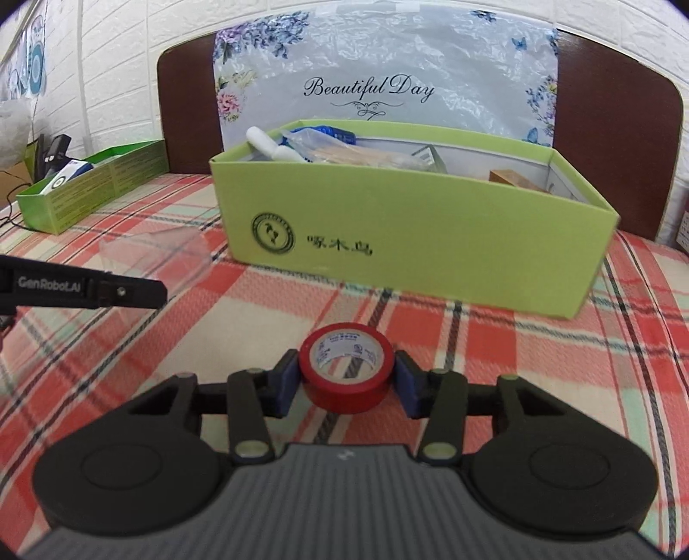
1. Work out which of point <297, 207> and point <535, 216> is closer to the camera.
point <535, 216>
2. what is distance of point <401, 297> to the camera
8.5 in
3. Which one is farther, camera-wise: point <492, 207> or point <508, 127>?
point <508, 127>
